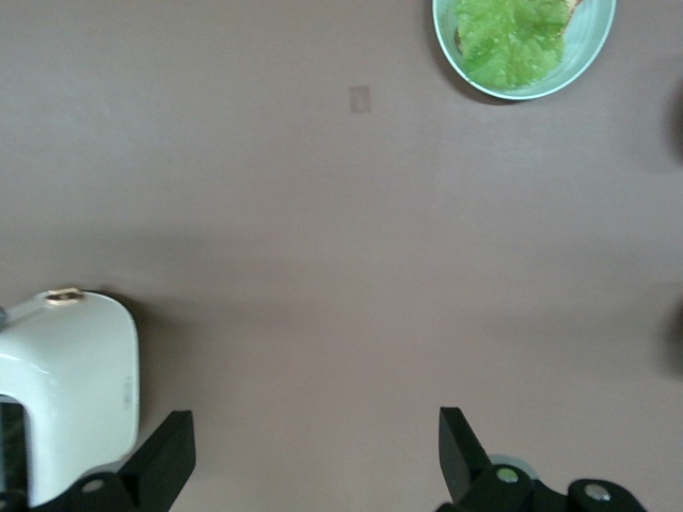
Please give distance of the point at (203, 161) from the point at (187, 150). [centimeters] 2.2
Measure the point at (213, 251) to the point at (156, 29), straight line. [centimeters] 25.8
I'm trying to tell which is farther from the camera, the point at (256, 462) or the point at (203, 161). point at (256, 462)
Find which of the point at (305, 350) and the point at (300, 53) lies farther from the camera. point at (305, 350)
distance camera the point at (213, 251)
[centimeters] 51.0
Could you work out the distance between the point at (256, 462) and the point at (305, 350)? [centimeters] 18.1
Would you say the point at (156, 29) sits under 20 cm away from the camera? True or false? false
